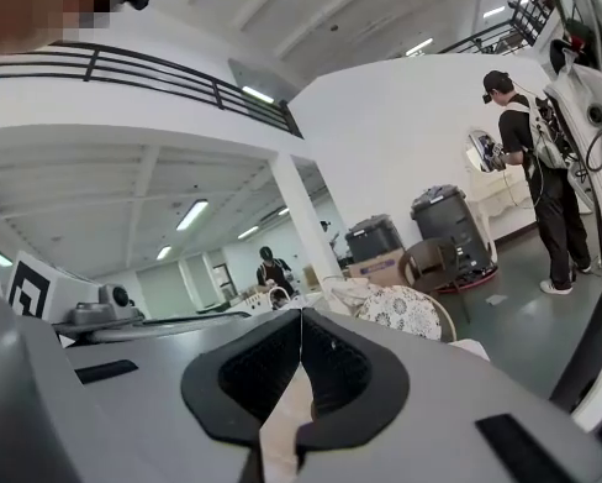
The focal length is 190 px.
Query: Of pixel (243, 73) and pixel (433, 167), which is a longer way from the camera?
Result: Pixel (243, 73).
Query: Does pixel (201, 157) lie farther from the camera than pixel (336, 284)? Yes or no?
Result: Yes.
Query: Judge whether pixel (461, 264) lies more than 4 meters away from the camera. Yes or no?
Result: No.
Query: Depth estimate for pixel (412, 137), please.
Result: Approx. 2.06 meters.
